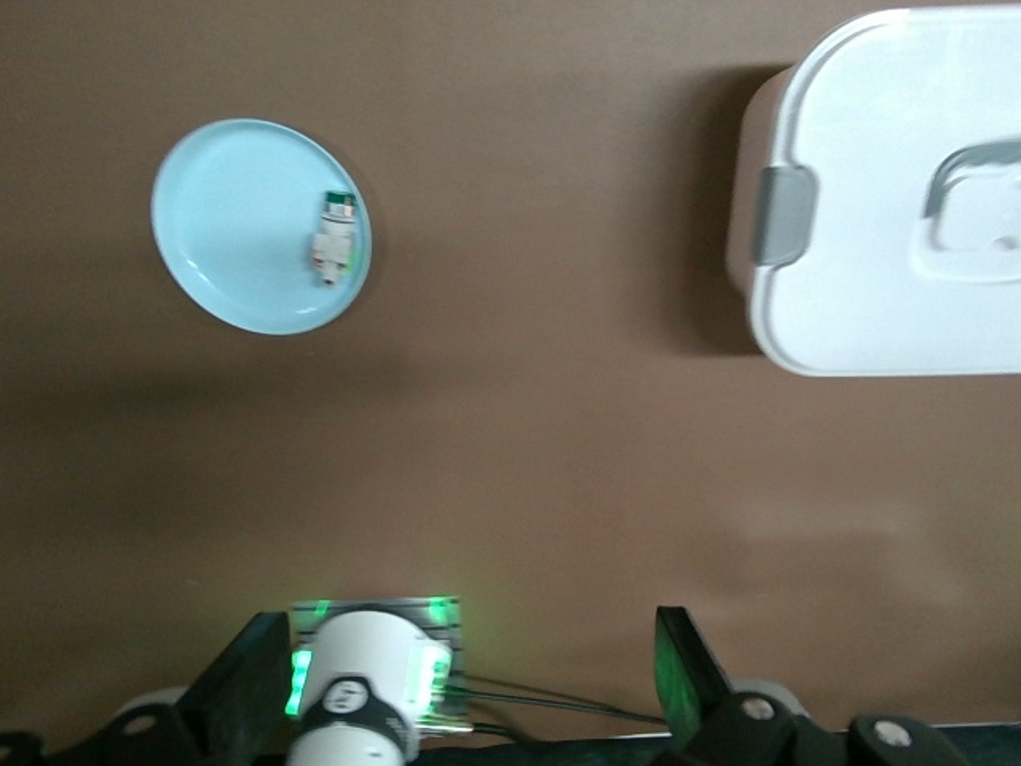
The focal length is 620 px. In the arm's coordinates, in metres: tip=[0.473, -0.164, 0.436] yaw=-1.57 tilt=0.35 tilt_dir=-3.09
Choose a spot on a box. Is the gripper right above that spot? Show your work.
Box: at (894, 208)
Spot straight below the gripper: (493, 254)
Gap right in the picture ≈ 0.270 m
Gap up in the picture ≈ 0.059 m
Picture right, in the arm's axes = (cos(yaw), sin(yaw)) = (cos(-1.57), sin(-1.57)) = (0.001, -1.000)
Picture up, in the arm's axes = (-sin(yaw), cos(yaw)) = (1.000, 0.001)
Move = gap right × picture right + gap up × picture up = 0.270 × (0.001, -1.000) + 0.059 × (1.000, 0.001) = (0.059, -0.270) m
Goal = tip + move = (0.473, -0.164) + (0.059, -0.270) = (0.532, -0.434) m
Distance to move = √(0.059² + (-0.270)²) = 0.276 m
Lined up (within 0.02 m)? 0.276 ≥ 0.02, so no
